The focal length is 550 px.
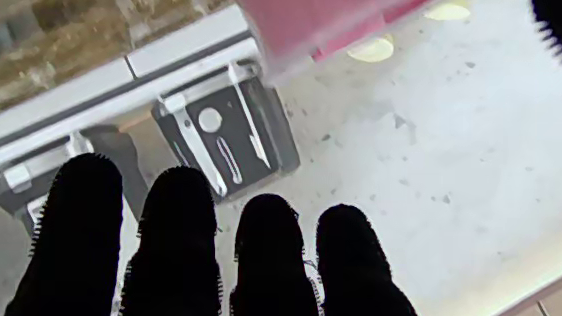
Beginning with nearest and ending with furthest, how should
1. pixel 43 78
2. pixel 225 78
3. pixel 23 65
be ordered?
1. pixel 23 65
2. pixel 43 78
3. pixel 225 78

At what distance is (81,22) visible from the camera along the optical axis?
0.29m

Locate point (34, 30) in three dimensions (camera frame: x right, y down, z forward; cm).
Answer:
(-11.7, -6.1, 25.9)

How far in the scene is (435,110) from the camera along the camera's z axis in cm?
51.6

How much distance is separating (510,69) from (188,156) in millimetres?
317

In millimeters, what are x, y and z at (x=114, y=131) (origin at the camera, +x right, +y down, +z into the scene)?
(-156, -26, 516)

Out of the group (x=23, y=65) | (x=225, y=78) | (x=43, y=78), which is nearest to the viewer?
(x=23, y=65)

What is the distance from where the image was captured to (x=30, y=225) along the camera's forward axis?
518 millimetres

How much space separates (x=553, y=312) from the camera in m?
0.52

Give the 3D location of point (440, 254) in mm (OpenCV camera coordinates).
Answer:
(151, 90, 524)

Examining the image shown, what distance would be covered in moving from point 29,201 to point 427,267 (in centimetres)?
37.6

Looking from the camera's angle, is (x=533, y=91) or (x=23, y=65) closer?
(x=23, y=65)

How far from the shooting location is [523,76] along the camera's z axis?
0.52 meters

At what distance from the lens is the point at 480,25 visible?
0.51m

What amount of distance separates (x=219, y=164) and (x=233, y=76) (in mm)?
81

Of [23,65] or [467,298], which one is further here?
[467,298]

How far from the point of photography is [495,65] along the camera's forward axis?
1.690 feet

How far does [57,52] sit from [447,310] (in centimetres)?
41.1

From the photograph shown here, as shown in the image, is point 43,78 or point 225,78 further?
point 225,78

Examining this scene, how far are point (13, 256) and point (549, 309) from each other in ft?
1.65

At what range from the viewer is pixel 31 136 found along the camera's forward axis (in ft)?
1.61

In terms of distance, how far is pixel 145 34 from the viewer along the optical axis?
37.8cm

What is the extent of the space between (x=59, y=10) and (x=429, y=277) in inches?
16.05
